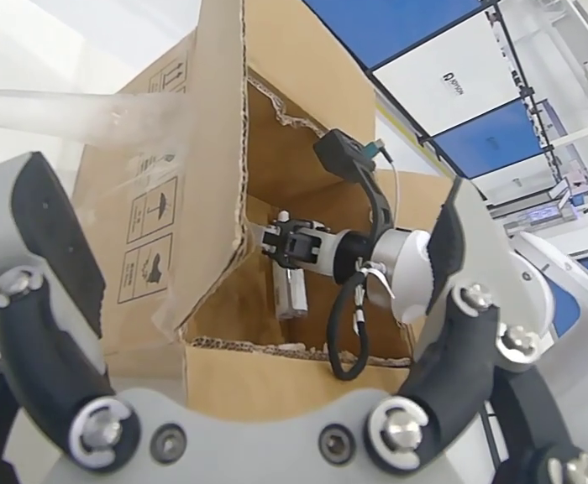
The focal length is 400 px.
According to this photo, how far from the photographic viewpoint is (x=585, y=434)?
0.899 ft

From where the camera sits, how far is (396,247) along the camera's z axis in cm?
35.0

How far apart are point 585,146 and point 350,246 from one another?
6.755 metres

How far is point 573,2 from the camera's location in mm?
5158

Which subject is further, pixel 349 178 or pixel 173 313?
pixel 349 178

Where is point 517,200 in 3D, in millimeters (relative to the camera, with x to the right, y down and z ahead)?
(2713, -520, 5100)

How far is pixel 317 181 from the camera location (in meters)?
0.508

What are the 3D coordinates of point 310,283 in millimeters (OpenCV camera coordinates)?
(19, 47, 500)

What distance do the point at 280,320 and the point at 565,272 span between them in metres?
0.309

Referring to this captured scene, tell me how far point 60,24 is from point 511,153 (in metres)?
4.866

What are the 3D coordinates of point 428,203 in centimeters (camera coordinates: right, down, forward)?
(16.5, -4.8, 51.0)

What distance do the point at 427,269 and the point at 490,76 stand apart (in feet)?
11.790

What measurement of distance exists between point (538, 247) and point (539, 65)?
6552mm

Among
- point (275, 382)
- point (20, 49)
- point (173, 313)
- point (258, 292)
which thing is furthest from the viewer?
point (258, 292)

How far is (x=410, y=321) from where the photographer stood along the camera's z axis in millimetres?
352

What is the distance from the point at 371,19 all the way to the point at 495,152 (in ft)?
7.867

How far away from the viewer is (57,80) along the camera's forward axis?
1.149 ft

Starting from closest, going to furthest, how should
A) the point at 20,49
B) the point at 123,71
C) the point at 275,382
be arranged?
the point at 275,382 → the point at 20,49 → the point at 123,71

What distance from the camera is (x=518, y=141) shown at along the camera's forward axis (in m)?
4.211

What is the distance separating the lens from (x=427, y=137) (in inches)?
157.85

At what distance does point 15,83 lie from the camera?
0.316 metres

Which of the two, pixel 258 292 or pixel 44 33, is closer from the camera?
pixel 44 33

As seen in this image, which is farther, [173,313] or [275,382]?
[275,382]
